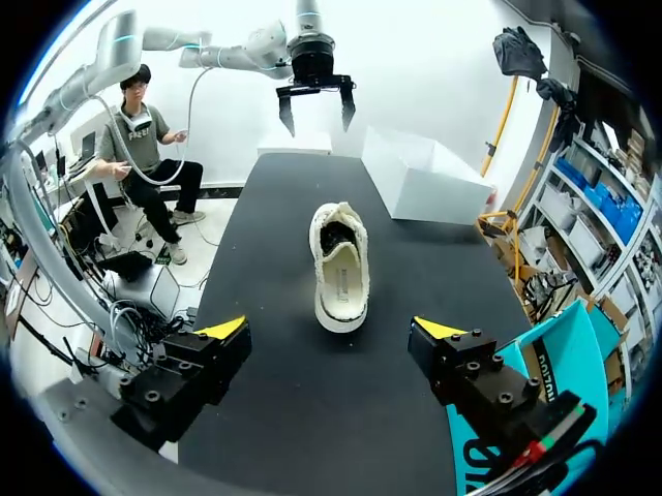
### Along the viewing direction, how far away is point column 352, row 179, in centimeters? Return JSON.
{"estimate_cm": 64.8}

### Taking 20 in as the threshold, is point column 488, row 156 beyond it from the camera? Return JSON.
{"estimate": true}

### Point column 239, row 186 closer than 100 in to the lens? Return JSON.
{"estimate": true}

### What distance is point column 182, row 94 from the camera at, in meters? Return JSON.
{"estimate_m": 1.050}

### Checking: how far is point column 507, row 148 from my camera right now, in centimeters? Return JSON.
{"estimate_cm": 147.4}

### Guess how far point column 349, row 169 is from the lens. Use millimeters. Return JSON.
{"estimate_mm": 700}

